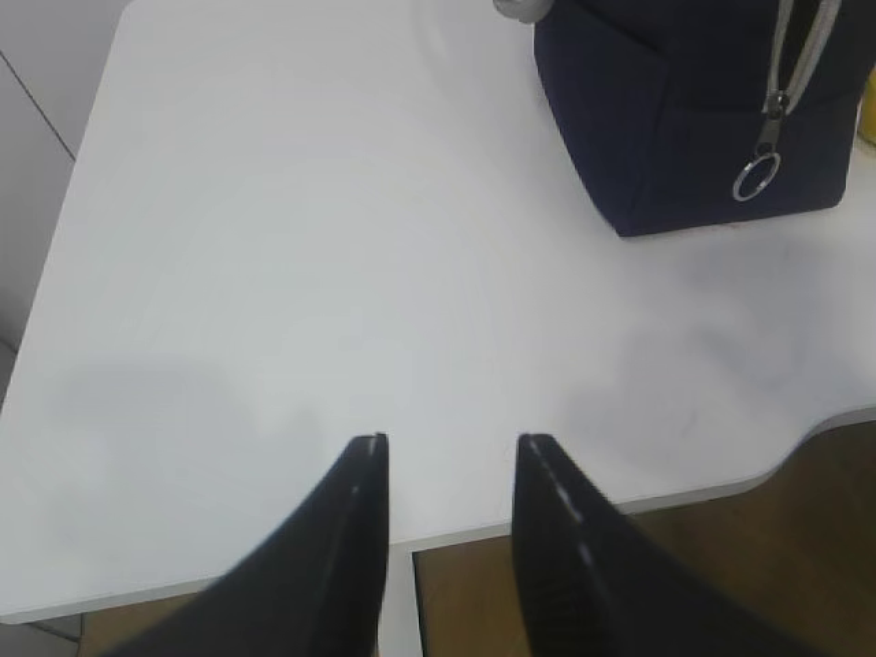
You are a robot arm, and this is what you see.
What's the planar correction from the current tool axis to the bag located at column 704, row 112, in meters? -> Aligning the claw with the bag located at column 704, row 112 in the gripper's own frame takes 0.128 m to the right and 0.042 m up.
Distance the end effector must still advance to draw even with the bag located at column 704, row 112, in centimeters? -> The bag located at column 704, row 112 is 24.9 cm ahead.
